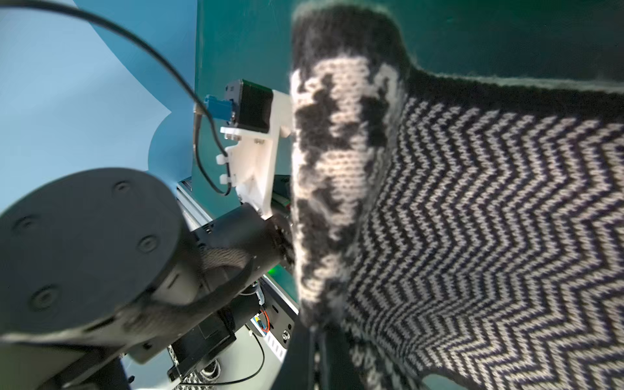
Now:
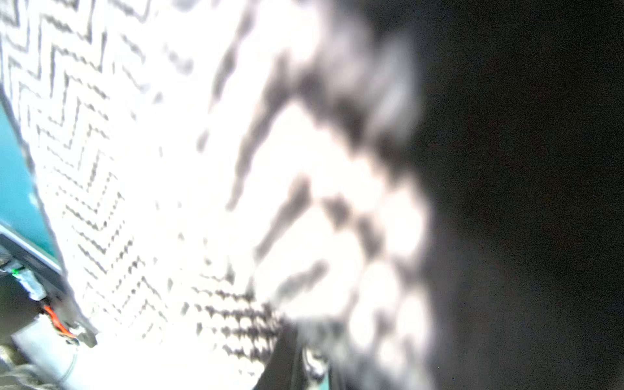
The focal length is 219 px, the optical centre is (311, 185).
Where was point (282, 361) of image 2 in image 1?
moved
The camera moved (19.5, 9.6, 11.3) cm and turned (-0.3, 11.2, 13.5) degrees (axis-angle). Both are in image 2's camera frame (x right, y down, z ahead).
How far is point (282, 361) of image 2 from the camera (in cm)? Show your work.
Match in image 1: it moved, so can't triangulate
Depth ≈ 6.2 cm
